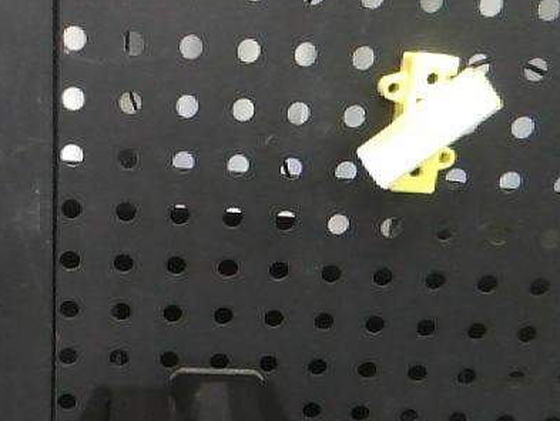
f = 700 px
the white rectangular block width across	1.3 centimeters
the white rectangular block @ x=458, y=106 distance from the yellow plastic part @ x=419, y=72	1.4 centimeters
